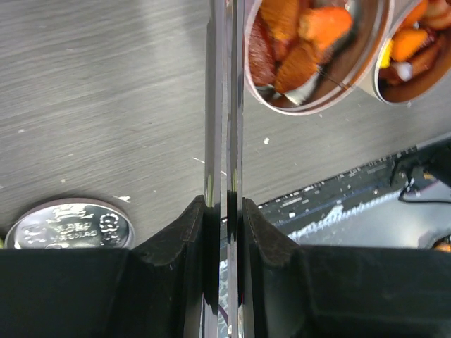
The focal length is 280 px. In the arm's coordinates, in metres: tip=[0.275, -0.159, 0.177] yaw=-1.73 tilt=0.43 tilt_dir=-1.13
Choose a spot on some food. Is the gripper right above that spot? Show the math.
Food: pixel (304, 33)
Spot straight below the gripper: (165, 93)
Offset right in the picture ≈ 0.120 m
Offset up in the picture ≈ 0.057 m
Picture right, in the arm's axes = (cos(yaw), sin(yaw)) = (cos(-1.73), sin(-1.73)) = (-0.159, -0.987)
Picture up, in the arm's axes = (-sin(yaw), cos(yaw)) = (0.987, -0.159)
Move = offset right × picture right + offset up × picture up = 0.120 × (-0.159, -0.987) + 0.057 × (0.987, -0.159) = (0.037, -0.128) m
Goal = tip + move = (0.275, -0.159) + (0.037, -0.128) = (0.312, -0.287) m
Distance to move = √(0.037² + (-0.128)²) = 0.133 m
Lined up (within 0.02 m)? 0.133 ≥ 0.02, so no
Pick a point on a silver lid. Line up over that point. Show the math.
Silver lid: pixel (69, 223)
Spot straight below the gripper: (165, 93)
Offset right in the picture ≈ -0.130 m
Offset up in the picture ≈ -0.141 m
Picture right, in the arm's axes = (cos(yaw), sin(yaw)) = (cos(-1.73), sin(-1.73)) = (-0.159, -0.987)
Picture up, in the arm's axes = (-sin(yaw), cos(yaw)) = (0.987, -0.159)
Move = offset right × picture right + offset up × picture up = -0.130 × (-0.159, -0.987) + (-0.141) × (0.987, -0.159) = (-0.118, 0.151) m
Goal = tip + move = (0.275, -0.159) + (-0.118, 0.151) = (0.157, -0.008) m
Distance to move = √((-0.118)² + 0.151²) = 0.192 m
Lined up before moving (within 0.02 m)? 0.192 ≥ 0.02, so no
